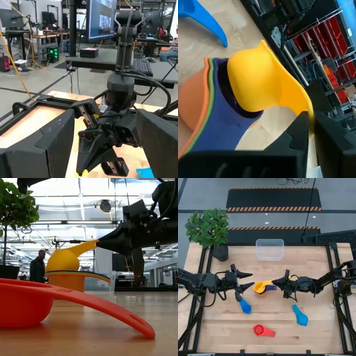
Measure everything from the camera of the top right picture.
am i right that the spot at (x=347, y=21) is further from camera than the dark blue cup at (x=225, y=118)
Yes.
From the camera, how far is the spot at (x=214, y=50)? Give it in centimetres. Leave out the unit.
27.0
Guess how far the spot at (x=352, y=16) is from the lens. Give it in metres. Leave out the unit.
3.561
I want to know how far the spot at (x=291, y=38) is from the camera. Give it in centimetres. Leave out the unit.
358.3
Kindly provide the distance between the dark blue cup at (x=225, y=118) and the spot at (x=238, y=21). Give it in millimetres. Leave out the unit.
310
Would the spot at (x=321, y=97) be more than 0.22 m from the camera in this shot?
Yes.
